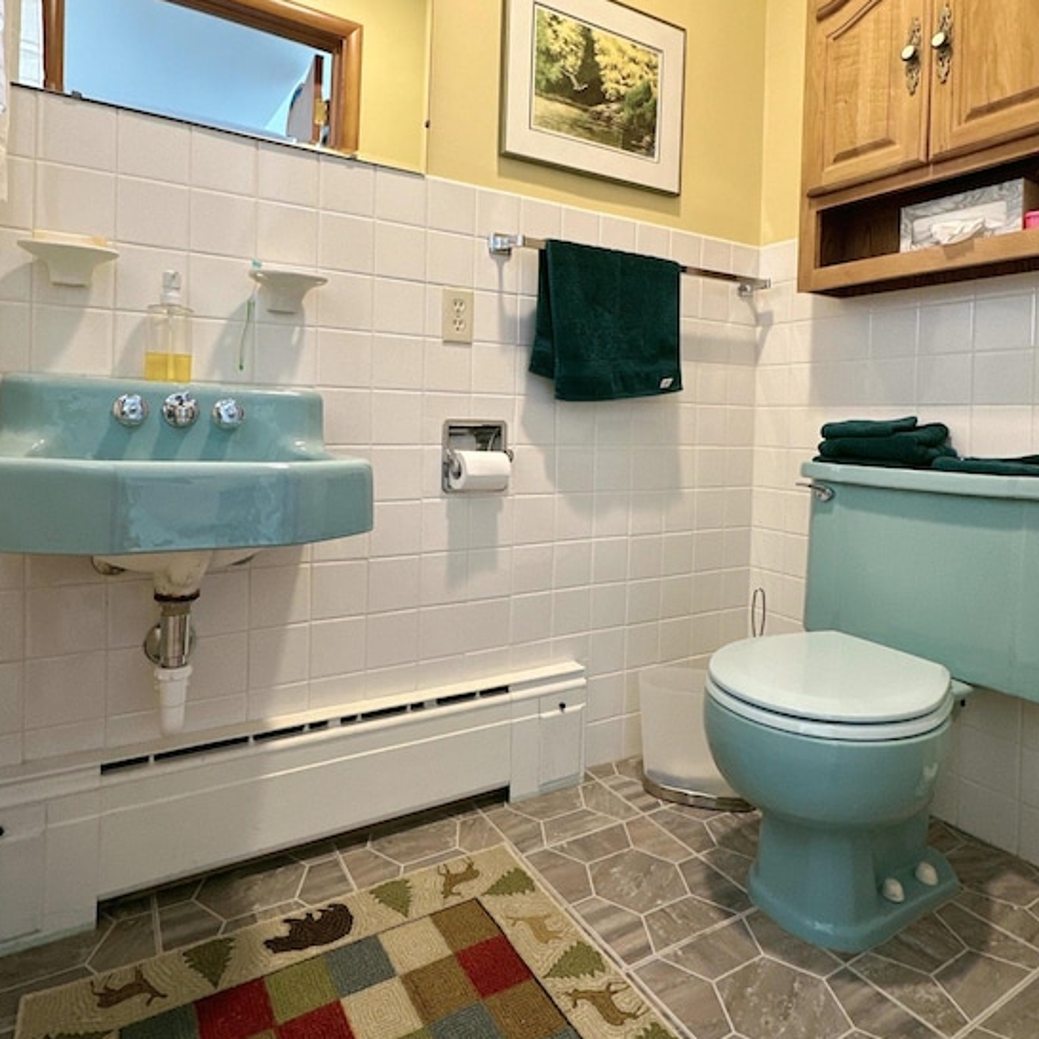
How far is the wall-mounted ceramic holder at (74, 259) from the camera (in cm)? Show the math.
Opposite edges: (18, 242), (119, 254)
Real size: about 16.0 cm
Apparent size = sqrt((119 - 18)^2 + (254 - 242)^2) = 102 px
Focal length: about 700 px
Distance = focal length * real size / apparent size = 700 * 16.0 / 102 = 109.8 cm
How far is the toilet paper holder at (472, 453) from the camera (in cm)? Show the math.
Opposite edges: (475, 420), (475, 494)
Real size: about 16.3 cm
Apparent size = 494 - 420 = 74 px
Distance = focal length * real size / apparent size = 700 * 16.3 / 74 = 154.2 cm
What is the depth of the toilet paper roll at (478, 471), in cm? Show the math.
Opposite edges: (446, 471), (511, 471)
Real size: about 13.8 cm
Apparent size = 511 - 446 = 65 px
Distance = focal length * real size / apparent size = 700 * 13.8 / 65 = 148.6 cm
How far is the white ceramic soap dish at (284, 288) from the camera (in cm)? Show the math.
Opposite edges: (249, 269), (326, 284)
Real size: about 14.4 cm
Apparent size = sqrt((326 - 249)^2 + (284 - 269)^2) = 78 px
Distance = focal length * real size / apparent size = 700 * 14.4 / 78 = 129.2 cm
